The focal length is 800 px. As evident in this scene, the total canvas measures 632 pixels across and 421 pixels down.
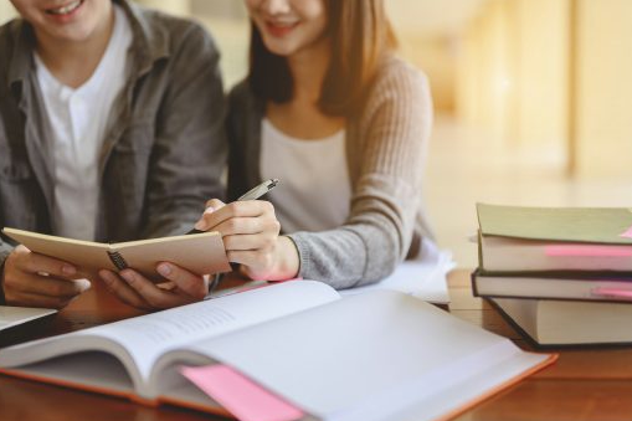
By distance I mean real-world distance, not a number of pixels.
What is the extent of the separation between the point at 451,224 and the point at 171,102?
3119 millimetres

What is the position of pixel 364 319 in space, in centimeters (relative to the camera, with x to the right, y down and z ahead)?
(5, 10, 76)

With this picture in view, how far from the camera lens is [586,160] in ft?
23.7

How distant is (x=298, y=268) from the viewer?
1.09 meters

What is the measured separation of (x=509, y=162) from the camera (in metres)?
8.59

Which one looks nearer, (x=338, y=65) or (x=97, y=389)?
(x=97, y=389)

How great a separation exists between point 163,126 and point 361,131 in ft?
1.21

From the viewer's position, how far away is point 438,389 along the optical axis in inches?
26.3

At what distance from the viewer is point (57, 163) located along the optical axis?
4.94 feet

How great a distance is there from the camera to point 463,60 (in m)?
23.1

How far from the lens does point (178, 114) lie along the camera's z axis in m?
1.48

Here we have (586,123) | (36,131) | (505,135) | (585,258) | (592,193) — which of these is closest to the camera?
(585,258)

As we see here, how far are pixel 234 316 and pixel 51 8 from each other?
0.81m

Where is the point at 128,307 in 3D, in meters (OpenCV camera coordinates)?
(-0.25, 0.13, 1.06)

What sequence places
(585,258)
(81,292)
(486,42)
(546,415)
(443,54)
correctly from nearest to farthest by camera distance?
1. (546,415)
2. (585,258)
3. (81,292)
4. (486,42)
5. (443,54)

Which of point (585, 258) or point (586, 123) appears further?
point (586, 123)

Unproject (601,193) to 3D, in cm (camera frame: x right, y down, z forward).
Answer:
(214, -13, 597)

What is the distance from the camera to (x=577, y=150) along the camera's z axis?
7.23 m

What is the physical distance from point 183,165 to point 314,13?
37 centimetres

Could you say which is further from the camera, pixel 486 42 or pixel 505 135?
pixel 486 42

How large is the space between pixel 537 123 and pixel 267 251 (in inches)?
435

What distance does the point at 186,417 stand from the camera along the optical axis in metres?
0.64

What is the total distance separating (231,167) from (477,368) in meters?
1.06
